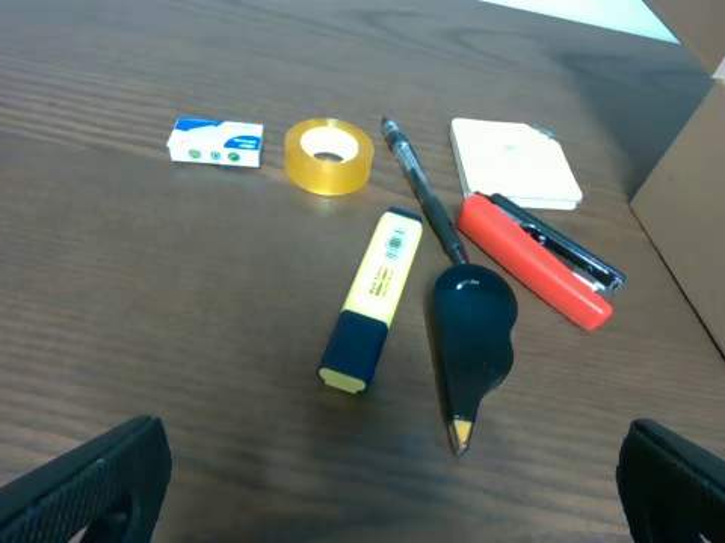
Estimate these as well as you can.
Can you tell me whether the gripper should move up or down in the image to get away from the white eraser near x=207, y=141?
Down.
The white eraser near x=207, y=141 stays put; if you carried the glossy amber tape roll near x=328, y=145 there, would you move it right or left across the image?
Left.
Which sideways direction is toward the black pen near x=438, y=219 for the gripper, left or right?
Right.
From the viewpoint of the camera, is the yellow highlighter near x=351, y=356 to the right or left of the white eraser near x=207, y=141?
Right.
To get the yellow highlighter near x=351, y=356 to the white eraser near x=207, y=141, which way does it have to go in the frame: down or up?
Up.
